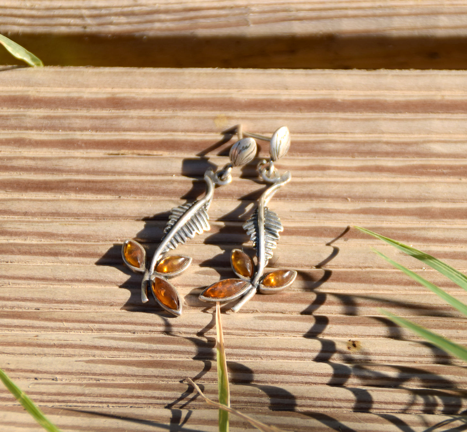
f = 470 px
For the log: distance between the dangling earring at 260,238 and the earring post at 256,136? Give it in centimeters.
2.6
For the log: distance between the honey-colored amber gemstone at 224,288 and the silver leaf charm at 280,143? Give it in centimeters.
3.6
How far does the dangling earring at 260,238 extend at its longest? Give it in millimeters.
44
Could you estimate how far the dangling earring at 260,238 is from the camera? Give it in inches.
4.3
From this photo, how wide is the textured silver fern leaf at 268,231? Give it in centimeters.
0.8
